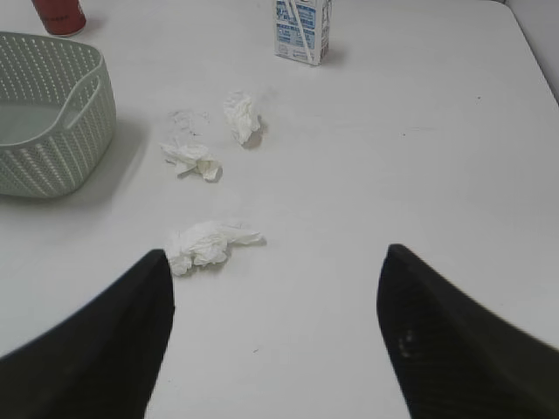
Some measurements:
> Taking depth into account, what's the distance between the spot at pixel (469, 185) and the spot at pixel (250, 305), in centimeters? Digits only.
23.5
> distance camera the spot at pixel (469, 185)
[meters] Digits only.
0.409
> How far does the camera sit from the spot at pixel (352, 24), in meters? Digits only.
0.587
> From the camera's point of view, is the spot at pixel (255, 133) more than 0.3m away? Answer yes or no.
yes
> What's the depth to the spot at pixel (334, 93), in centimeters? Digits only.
50.0
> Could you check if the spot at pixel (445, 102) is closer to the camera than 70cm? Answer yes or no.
yes
